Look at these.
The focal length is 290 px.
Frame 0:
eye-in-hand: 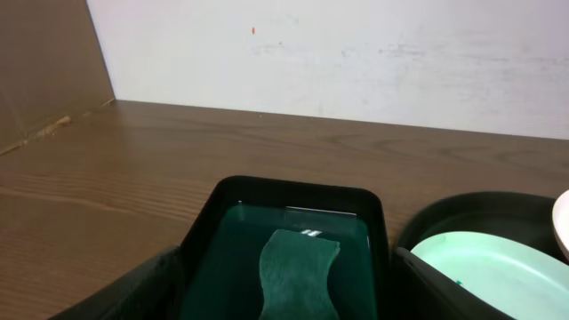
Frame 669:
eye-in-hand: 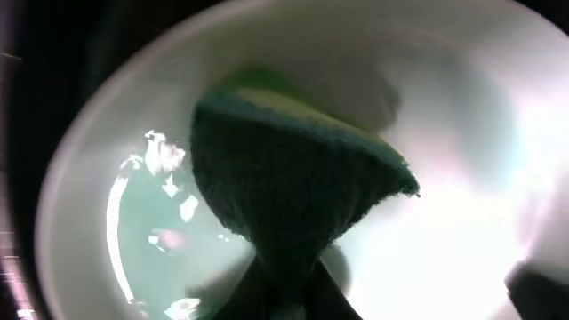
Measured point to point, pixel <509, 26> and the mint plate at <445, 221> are 6.5 cm apart.
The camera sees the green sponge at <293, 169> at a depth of 7.6 cm.
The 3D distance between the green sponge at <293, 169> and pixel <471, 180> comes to 6.7 cm.
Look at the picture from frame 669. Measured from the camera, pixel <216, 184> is 8.4 cm away.
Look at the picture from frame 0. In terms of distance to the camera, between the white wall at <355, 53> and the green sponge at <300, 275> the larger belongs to the white wall.
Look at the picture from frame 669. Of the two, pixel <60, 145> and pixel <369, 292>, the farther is pixel <369, 292>.
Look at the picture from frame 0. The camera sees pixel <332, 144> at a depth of 50.9 cm.
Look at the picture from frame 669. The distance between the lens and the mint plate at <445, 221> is 10.6 cm.
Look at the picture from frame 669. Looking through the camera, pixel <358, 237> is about 10.4 cm away.
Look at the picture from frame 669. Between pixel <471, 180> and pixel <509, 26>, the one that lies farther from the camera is pixel <471, 180>.
